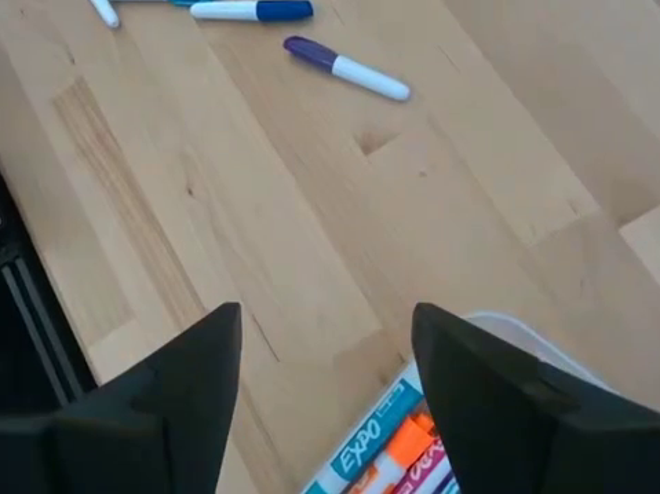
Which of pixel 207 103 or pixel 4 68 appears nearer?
pixel 207 103

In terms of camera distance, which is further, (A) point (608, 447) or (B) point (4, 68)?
(B) point (4, 68)

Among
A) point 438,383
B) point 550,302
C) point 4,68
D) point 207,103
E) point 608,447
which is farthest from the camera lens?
point 4,68

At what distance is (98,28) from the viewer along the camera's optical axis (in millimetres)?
322

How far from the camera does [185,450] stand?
0.063 metres

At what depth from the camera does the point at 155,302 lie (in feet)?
0.971

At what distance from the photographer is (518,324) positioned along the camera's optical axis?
266 mm

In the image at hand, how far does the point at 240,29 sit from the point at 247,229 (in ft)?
0.462

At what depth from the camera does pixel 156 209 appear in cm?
30.2

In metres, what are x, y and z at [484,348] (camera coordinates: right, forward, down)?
(0.027, 0.081, 0.018)

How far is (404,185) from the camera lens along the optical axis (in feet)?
0.925

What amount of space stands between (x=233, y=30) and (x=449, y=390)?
0.968ft

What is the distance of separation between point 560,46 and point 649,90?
2.17 inches

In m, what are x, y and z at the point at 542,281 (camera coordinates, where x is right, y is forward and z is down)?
(0.121, 0.267, 0.020)

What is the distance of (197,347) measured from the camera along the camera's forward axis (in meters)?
0.074

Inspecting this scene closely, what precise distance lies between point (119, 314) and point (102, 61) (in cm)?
18.8

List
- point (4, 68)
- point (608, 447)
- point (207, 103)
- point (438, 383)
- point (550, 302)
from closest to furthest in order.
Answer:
point (608, 447)
point (438, 383)
point (550, 302)
point (207, 103)
point (4, 68)

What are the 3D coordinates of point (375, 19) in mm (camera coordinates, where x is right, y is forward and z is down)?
(29, 294, -149)

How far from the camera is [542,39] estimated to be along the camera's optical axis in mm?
279

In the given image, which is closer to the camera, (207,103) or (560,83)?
(560,83)

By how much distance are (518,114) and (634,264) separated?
4.20 inches

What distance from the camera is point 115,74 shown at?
31.6 centimetres
